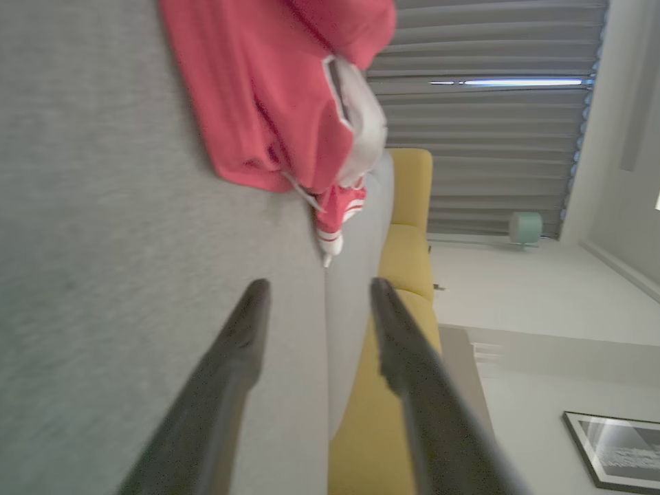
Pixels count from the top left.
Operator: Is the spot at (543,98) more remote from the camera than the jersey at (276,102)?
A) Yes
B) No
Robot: A
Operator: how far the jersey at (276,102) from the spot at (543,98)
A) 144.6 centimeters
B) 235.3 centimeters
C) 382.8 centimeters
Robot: C
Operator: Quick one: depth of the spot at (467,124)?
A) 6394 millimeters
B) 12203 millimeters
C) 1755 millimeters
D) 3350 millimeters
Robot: D
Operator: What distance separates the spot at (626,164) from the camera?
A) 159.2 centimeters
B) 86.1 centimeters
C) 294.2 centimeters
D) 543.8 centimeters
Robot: C
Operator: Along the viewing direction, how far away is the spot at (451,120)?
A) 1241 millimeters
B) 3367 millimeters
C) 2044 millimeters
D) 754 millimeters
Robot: B
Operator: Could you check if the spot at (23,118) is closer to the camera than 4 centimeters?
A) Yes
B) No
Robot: B
